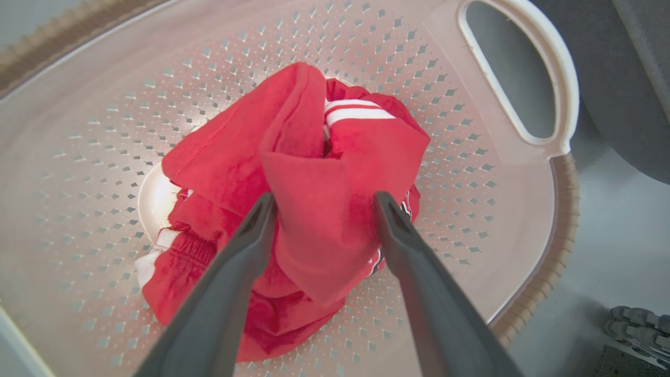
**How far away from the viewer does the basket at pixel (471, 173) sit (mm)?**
about 203 millimetres

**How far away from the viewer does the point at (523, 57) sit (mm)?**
about 335 millimetres

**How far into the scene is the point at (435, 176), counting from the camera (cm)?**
about 23.9 centimetres

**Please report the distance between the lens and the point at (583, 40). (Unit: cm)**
about 26.6 centimetres

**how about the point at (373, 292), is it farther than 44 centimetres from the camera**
no

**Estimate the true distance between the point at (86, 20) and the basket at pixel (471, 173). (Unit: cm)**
about 24.9 centimetres

